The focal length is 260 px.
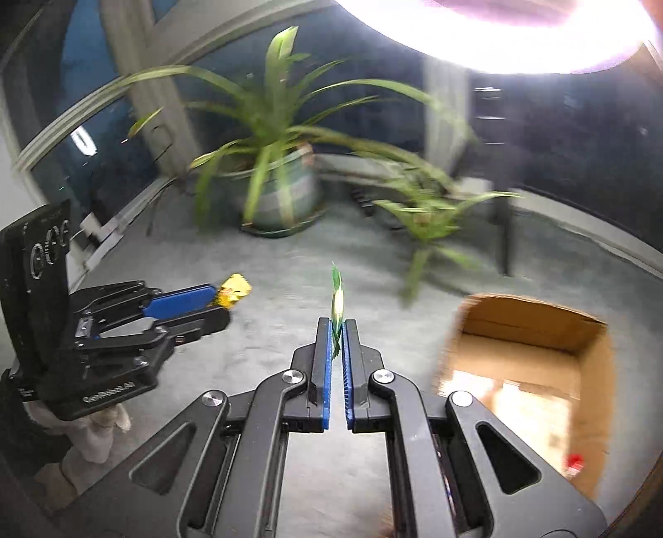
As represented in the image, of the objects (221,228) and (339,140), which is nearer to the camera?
(339,140)

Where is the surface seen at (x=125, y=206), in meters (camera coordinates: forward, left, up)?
(0.550, 0.603, 0.160)

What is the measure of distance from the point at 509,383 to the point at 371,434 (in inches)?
5.25

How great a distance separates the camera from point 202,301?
0.17 metres

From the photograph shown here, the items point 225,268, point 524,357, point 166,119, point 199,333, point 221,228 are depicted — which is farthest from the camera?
point 166,119

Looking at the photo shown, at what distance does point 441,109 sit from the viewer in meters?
0.18

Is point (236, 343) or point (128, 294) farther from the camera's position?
point (236, 343)

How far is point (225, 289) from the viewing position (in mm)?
167

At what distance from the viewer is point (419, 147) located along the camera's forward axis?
0.37 metres

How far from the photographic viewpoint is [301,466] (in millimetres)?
166

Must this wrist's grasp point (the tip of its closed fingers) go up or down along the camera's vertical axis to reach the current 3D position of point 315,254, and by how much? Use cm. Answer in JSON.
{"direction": "up", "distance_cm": 4.6}

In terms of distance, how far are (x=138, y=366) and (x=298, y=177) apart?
283 millimetres

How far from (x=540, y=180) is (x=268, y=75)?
0.41 m

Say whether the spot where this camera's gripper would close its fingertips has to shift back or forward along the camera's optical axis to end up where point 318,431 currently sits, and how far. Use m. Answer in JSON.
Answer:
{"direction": "back", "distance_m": 0.063}

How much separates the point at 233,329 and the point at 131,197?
2.048 ft

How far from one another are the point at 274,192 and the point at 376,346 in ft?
0.72

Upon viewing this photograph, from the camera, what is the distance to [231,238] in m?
0.39

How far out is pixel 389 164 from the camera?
8.94 inches

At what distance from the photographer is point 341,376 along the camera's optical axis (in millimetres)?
220

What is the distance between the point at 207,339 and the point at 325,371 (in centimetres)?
24.2

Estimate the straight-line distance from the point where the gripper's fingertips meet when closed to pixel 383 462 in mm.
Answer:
138

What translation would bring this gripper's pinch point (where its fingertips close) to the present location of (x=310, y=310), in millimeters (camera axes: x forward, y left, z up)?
(146, 25, -17)

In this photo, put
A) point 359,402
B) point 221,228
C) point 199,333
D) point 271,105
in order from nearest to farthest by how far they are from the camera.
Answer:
point 359,402
point 199,333
point 271,105
point 221,228

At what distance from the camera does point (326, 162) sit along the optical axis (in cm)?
46.3

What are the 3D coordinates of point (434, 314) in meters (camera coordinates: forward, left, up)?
(0.244, -0.105, -0.054)

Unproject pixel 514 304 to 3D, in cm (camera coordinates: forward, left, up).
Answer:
(17.2, -15.2, -3.6)

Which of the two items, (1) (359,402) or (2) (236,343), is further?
(2) (236,343)
